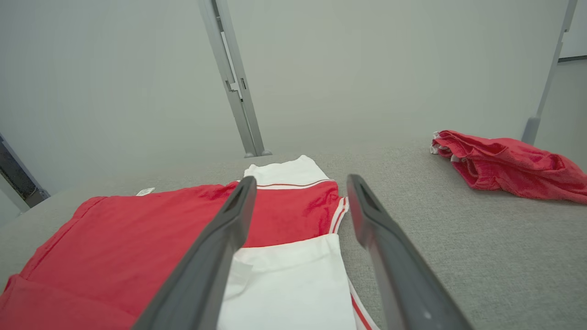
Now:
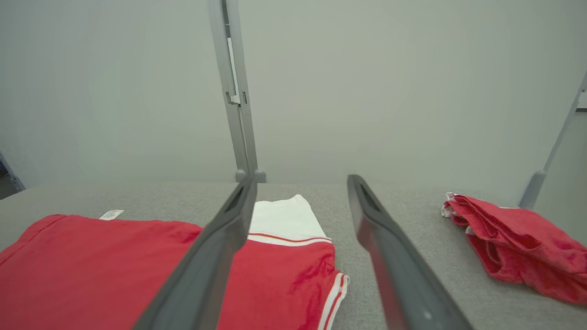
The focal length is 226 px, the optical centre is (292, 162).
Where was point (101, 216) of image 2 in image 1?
[136, 194]
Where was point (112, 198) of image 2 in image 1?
[141, 181]
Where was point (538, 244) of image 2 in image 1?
[503, 148]
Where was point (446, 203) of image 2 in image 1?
[434, 141]
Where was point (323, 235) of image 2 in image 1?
[327, 178]
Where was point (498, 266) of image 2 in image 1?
[477, 177]
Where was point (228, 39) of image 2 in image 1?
[222, 33]
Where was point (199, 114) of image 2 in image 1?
[204, 106]
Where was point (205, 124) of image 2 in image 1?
[211, 114]
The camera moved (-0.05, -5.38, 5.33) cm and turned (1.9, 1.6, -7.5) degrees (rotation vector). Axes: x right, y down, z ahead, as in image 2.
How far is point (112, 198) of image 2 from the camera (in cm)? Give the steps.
Same point in image 1: (141, 181)
Lens distortion: small
With the camera's turn undone = (141, 181) rotated by (-1.9, -1.6, 7.5) degrees = (130, 168)
Parallax in y = 168 - 198 = -30 px
Pixels from centre = 168 - 162 = 6 px
Depth = (focal length · move down - pixels from centre · move ahead) / parallax = (226 · (-5.38) - 6 · 5.33) / (-30) = (-1215.88 - 31.98) / (-30) = -1247.86 / (-30) = 41.6 cm
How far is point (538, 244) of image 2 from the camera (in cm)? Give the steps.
Same point in image 1: (503, 148)
Lens distortion: too large to triangulate
Estimated depth ≈ 19.8 cm
